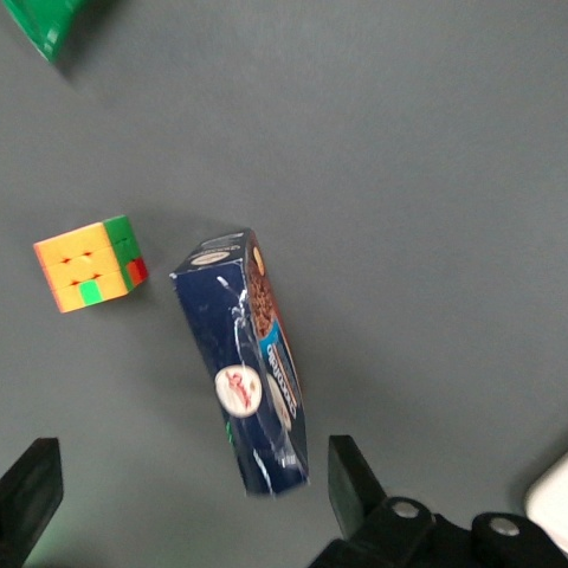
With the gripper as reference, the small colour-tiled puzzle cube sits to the left.
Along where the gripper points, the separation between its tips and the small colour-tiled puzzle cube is 8.6cm.
